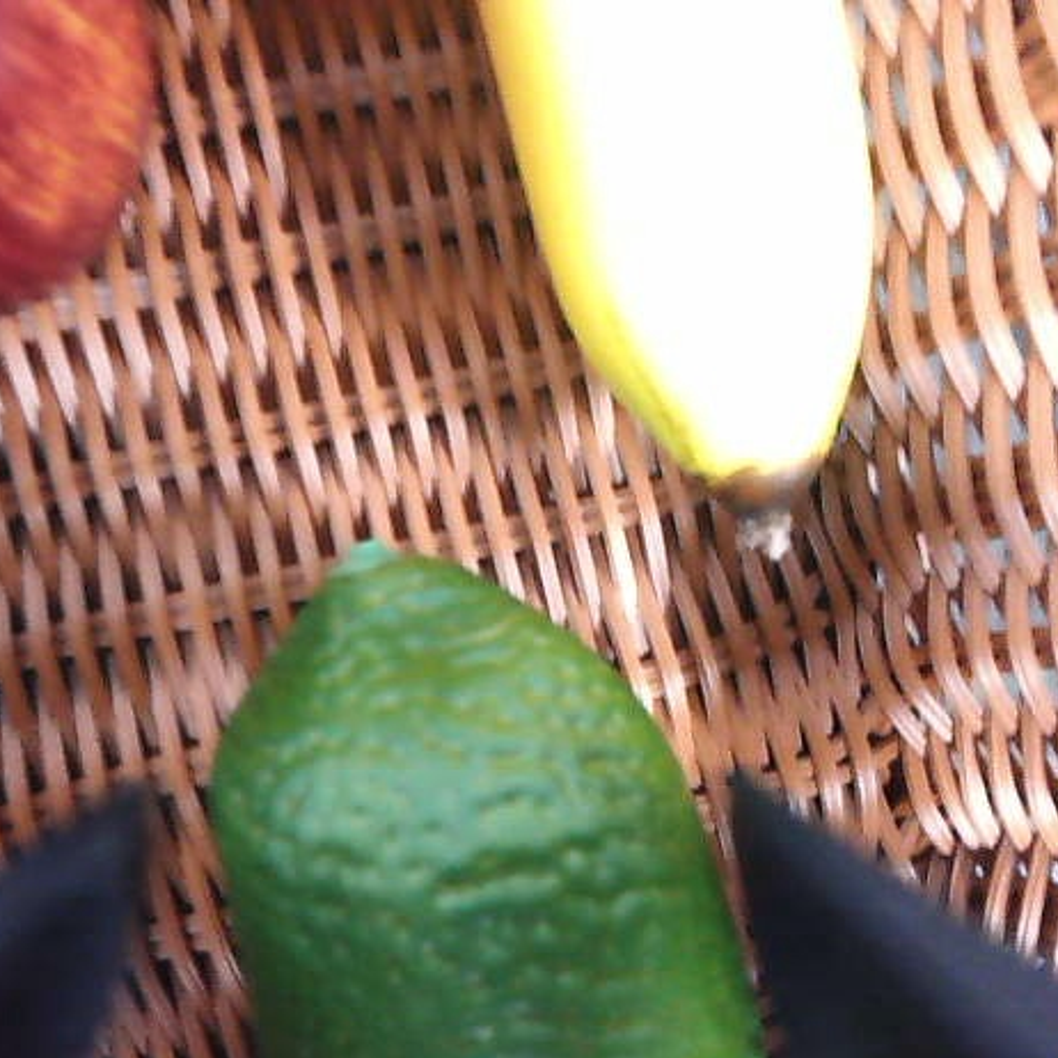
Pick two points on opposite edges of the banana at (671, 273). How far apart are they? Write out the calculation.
Real span ≈ 3.4 cm
Opposite edges: (554, 285), (871, 254)
Apparent span = √((871 − 554)² + (285 − 254)²) = 319 px
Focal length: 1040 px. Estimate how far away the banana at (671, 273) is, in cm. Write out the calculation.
Depth = focal length × real span / apparent span = 1040 × 3.4 / 319 = 11.1 cm
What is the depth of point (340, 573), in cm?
11.4
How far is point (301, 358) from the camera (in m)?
0.147
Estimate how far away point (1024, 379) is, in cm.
11.8
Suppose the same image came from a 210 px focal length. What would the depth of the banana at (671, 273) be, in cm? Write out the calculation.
Depth = focal length × real span / apparent span = 210 × 3.4 / 319 = 2.2 cm
